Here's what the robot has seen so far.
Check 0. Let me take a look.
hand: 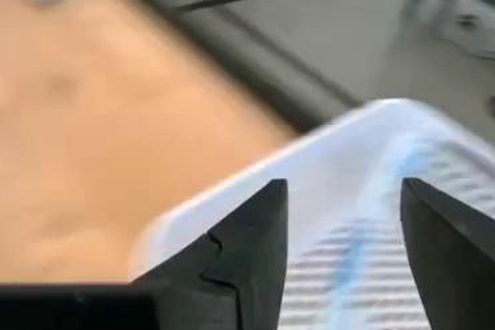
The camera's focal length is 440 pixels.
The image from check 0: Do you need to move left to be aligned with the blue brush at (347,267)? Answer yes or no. No
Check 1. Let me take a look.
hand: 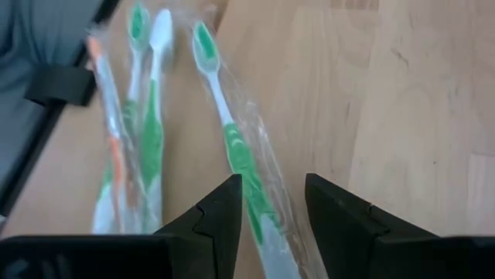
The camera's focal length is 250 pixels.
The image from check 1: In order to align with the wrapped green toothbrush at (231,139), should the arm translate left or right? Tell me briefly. Left, that's it.
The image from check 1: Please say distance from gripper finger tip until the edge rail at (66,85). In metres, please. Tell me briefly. 0.153 meters in a straight line.
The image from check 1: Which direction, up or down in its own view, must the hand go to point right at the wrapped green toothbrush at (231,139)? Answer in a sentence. Go up.
